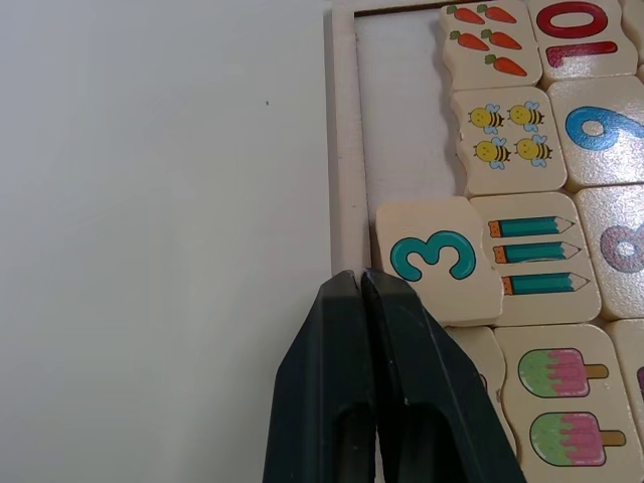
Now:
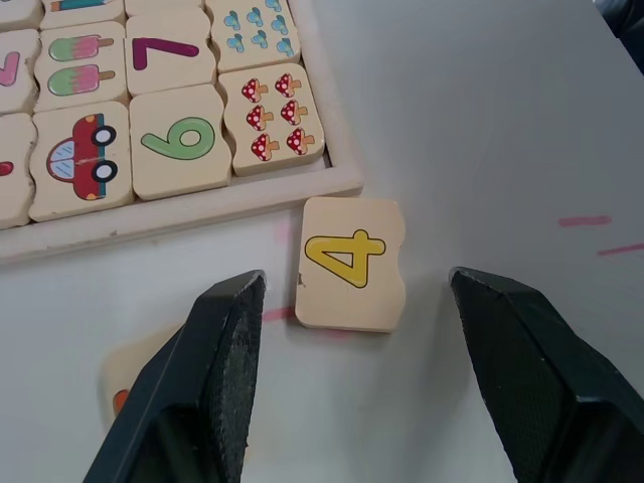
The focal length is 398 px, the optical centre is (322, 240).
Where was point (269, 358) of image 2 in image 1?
out of view
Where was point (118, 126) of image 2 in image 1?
out of view
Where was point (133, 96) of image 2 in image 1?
out of view
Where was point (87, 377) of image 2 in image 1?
out of view
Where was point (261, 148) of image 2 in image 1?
out of view
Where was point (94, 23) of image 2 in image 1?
[571, 330]
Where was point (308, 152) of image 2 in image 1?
out of view
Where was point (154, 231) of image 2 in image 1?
out of view
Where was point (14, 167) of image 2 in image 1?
out of view
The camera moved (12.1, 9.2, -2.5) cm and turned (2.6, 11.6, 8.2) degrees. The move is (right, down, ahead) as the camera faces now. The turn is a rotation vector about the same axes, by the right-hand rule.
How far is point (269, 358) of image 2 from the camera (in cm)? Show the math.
Same point in image 1: out of view, so can't triangulate
Depth by eye ≈ 9.8 cm
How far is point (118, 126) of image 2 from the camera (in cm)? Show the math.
Same point in image 1: out of view, so can't triangulate
Depth by eye ≈ 11.7 cm
